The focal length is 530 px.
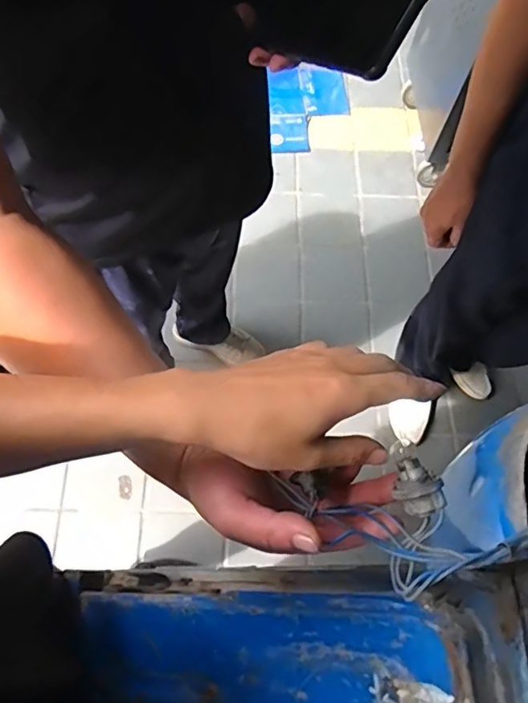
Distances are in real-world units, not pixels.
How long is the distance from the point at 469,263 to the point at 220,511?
646 millimetres

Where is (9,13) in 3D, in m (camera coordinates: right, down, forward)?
(-0.182, -0.242, 0.373)

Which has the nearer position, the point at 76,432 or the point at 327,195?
the point at 76,432

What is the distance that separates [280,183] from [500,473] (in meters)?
1.496

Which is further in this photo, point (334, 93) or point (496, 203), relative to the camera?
point (334, 93)

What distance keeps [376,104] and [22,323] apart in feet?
6.059

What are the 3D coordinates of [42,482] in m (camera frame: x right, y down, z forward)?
(-0.573, 0.339, 1.379)

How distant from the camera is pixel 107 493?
1.377 metres

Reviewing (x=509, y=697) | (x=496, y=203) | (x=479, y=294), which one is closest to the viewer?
(x=509, y=697)

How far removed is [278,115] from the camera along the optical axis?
71.05 inches

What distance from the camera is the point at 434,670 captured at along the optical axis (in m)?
0.399

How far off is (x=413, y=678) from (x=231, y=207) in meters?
0.527

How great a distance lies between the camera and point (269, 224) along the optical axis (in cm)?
176.8

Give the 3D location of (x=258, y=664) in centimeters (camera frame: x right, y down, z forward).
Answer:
(-0.5, 27.1, 46.9)

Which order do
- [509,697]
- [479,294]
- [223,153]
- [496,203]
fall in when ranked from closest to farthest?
1. [509,697]
2. [223,153]
3. [496,203]
4. [479,294]

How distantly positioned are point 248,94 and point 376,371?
36.7cm

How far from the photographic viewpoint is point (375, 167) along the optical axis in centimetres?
176.9

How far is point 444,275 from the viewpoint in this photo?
0.961m

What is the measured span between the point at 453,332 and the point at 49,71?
0.827 m

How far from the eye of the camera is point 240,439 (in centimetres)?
29.5

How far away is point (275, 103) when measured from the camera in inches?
72.36

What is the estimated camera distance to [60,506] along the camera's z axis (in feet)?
4.460

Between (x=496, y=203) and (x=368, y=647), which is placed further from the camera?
(x=496, y=203)
